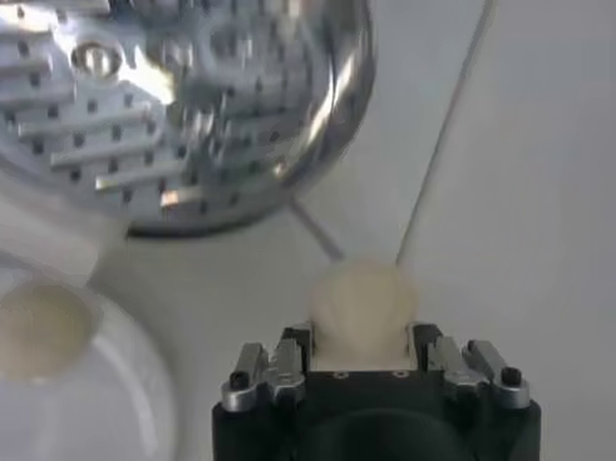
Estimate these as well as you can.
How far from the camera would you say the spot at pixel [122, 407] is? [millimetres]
399 mm.

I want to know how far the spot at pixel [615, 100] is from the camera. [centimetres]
62.3 cm.

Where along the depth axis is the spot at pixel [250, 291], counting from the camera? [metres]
0.459 m.

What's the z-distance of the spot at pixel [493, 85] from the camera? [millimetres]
542 mm.

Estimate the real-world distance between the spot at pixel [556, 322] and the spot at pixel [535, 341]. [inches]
1.7 in.

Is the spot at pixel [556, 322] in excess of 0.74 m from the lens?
No.

